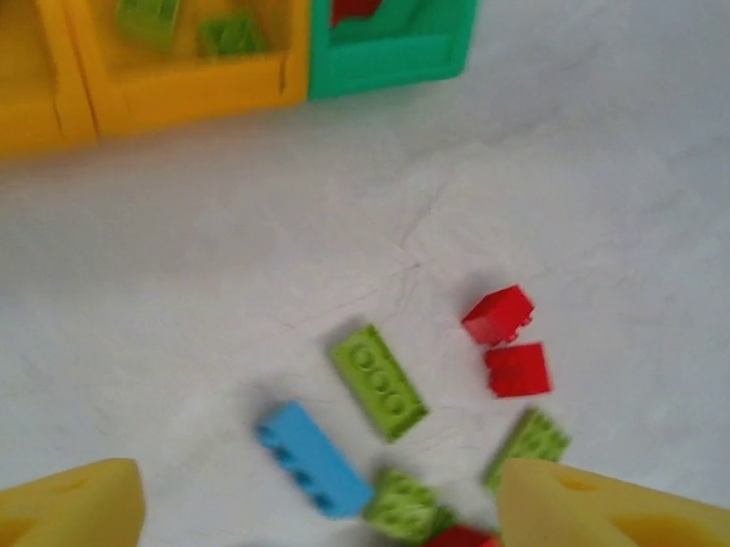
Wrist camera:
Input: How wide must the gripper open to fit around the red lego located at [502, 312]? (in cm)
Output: 4.2
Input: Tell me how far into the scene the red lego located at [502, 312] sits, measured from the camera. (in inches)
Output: 12.3
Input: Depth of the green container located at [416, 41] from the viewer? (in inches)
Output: 12.7
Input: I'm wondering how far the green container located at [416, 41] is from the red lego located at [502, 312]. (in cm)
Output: 17.8
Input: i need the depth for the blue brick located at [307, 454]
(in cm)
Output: 25.6
